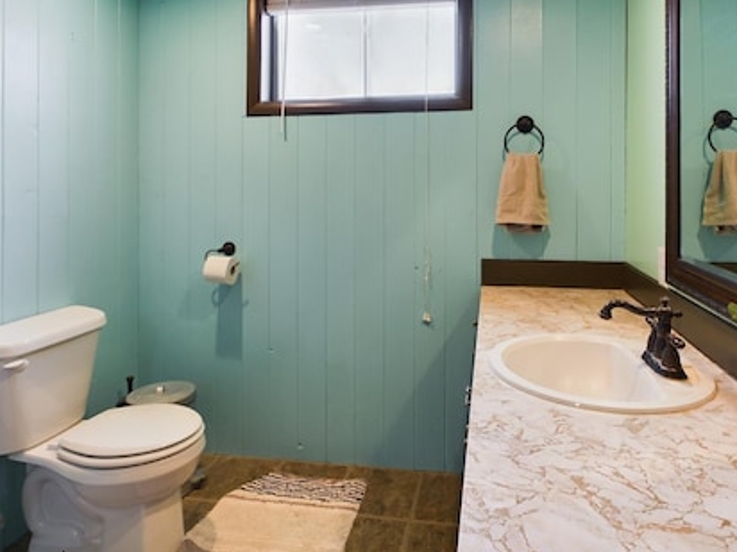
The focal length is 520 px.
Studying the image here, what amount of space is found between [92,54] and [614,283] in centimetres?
227

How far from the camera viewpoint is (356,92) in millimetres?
2252

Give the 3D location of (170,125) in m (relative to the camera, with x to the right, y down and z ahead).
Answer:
(-0.87, -0.67, 2.41)

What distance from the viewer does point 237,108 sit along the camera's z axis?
2324 mm

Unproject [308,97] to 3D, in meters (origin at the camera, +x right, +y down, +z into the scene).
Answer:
(-0.25, -0.78, 2.31)

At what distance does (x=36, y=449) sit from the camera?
1705 mm

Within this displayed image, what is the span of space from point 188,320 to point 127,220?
51 centimetres

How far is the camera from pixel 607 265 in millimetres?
2000

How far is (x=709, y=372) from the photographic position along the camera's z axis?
1.07m

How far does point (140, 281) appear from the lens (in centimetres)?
248

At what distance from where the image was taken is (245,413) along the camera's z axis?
7.89ft

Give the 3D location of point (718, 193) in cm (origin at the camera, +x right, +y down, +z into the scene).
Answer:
(81, -19, 114)

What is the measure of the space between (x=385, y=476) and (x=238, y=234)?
4.01 ft

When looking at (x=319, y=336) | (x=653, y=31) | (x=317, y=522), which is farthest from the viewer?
(x=319, y=336)

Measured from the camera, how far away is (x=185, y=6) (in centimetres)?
237

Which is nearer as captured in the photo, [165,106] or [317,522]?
[317,522]

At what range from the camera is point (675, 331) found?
138 cm

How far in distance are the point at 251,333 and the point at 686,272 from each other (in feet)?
5.71

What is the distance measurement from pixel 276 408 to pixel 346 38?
1656 mm

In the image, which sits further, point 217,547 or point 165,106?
point 165,106

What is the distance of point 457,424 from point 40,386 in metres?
1.50

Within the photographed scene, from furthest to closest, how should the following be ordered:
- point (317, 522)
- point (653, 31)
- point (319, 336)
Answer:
point (319, 336), point (317, 522), point (653, 31)

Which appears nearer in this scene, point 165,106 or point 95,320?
point 95,320
